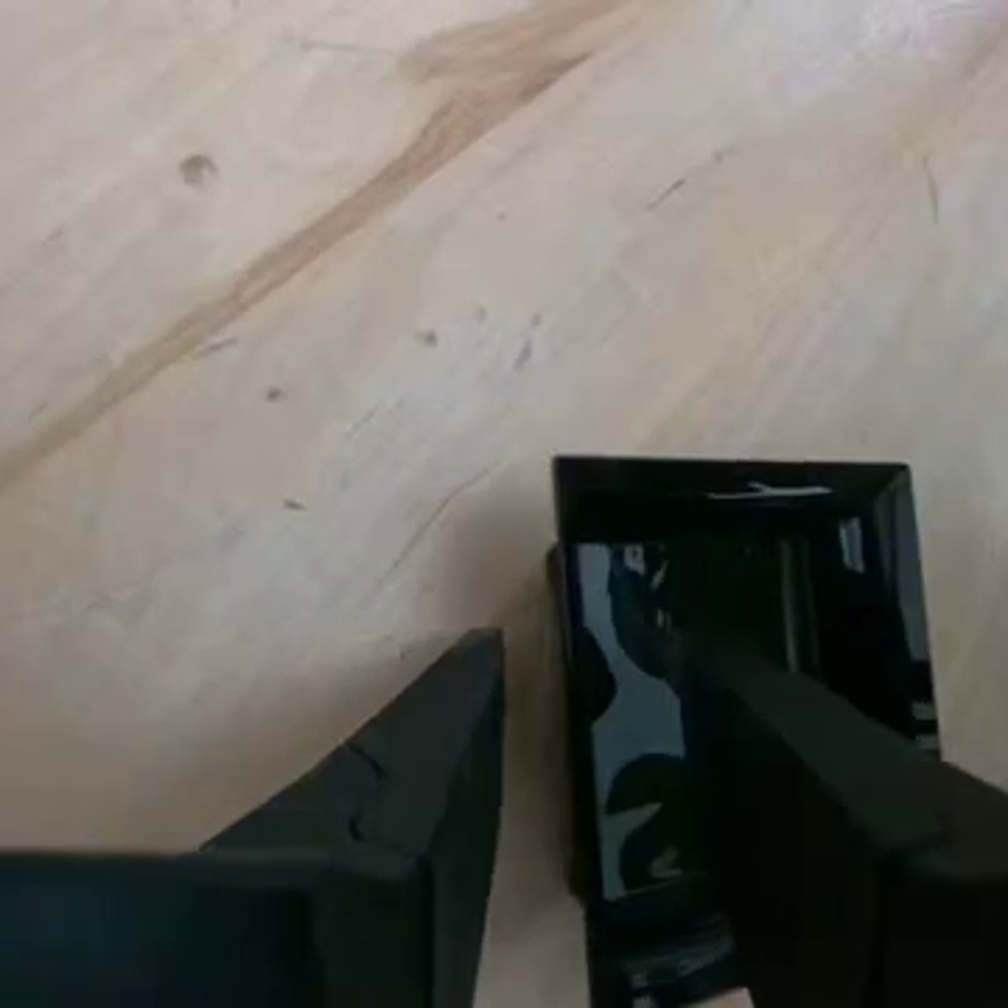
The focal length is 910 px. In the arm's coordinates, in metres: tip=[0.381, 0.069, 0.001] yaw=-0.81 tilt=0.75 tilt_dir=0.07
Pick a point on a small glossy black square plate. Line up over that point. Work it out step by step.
Small glossy black square plate: at (785, 606)
Where the gripper would land: (582, 663)
Offset right in the picture ≈ 0.028 m
Offset up in the picture ≈ 0.008 m
Picture right, in the arm's axes = (cos(yaw), sin(yaw)) = (cos(-0.81), sin(-0.81)) = (0.689, -0.724)
Picture up, in the arm's axes = (-sin(yaw), cos(yaw)) = (0.724, 0.689)
Move = offset right * picture right + offset up * picture up = 0.028 * (0.689, -0.724) + 0.008 * (0.724, 0.689) = (0.025, -0.015) m
New position = tip + move = (0.381, 0.069) + (0.025, -0.015) = (0.406, 0.054) m
Distance to move = sqrt(0.025^2 + (-0.015)^2) = 0.029 m
Lined up before the move (within 0.02 m)? 0.029 >= 0.02, so no
